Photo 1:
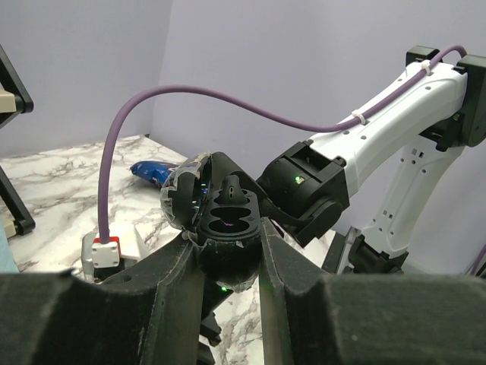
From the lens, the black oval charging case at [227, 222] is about 13 centimetres away.
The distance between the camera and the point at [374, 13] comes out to 67 centimetres.
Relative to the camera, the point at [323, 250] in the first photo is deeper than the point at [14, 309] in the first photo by 68 centimetres.
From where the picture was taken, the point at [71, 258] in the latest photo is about 47 centimetres away.
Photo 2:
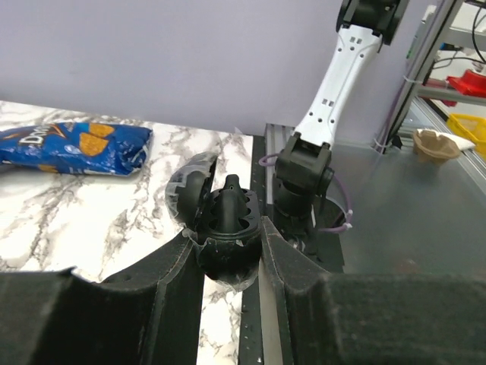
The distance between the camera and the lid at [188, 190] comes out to 11 centimetres.
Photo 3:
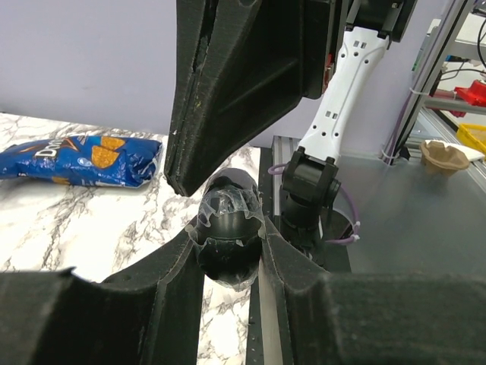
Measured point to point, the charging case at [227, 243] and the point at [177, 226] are 43 centimetres apart.
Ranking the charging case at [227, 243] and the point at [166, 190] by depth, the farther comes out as the point at [166, 190].
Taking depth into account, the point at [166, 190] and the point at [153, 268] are 52 centimetres apart.
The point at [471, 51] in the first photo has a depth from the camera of 61 centimetres.
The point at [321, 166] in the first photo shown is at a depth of 29 centimetres.
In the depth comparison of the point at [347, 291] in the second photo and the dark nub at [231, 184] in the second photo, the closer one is the point at [347, 291] in the second photo.
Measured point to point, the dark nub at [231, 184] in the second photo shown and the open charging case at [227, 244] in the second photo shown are 4 centimetres apart.
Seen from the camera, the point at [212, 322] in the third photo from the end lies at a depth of 29 centimetres.
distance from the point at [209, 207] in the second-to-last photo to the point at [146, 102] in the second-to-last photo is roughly 70 centimetres
